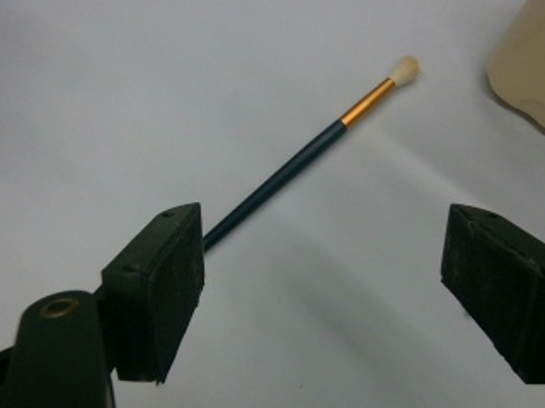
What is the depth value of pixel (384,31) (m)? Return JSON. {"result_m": 0.197}
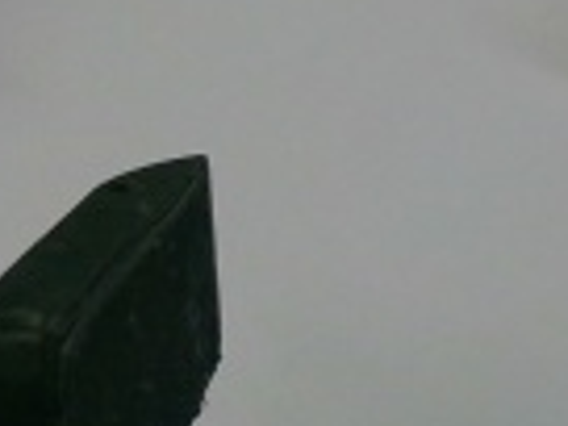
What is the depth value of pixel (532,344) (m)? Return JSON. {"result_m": 0.188}
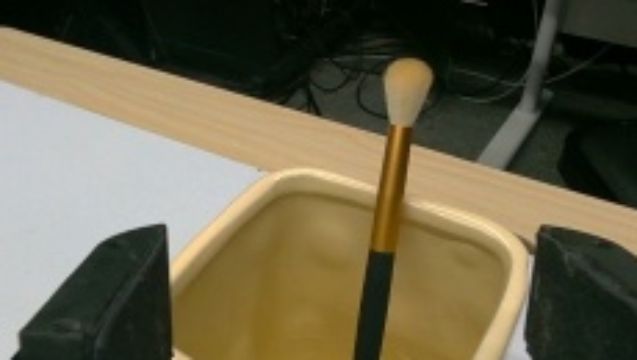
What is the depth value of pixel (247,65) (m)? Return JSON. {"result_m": 1.677}
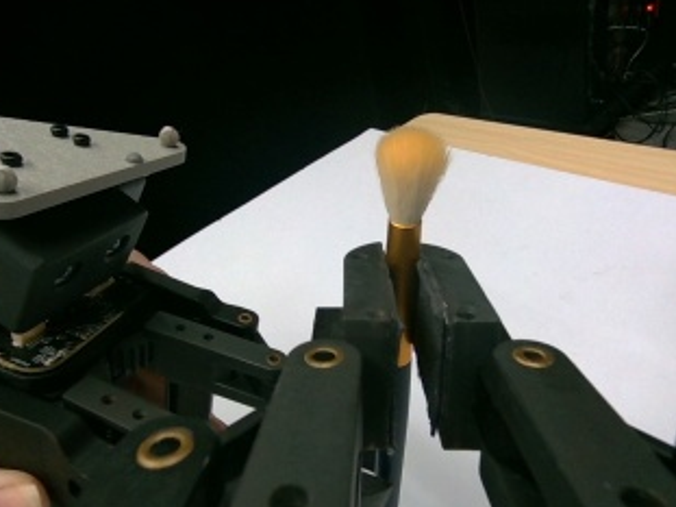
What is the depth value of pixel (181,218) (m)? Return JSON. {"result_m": 1.214}
